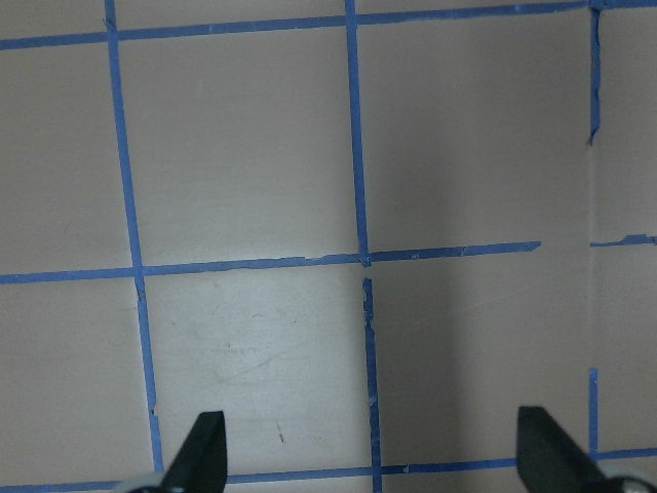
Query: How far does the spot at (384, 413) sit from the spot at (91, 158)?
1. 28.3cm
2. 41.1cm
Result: 2
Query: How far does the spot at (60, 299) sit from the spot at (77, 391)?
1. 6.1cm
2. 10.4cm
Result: 2
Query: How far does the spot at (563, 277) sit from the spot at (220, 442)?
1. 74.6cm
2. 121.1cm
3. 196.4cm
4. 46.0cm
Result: 4
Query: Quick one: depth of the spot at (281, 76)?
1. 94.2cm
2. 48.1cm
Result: 2
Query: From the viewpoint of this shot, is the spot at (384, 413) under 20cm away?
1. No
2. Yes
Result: 1
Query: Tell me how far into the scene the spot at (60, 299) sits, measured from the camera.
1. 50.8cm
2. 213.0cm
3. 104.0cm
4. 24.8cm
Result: 1
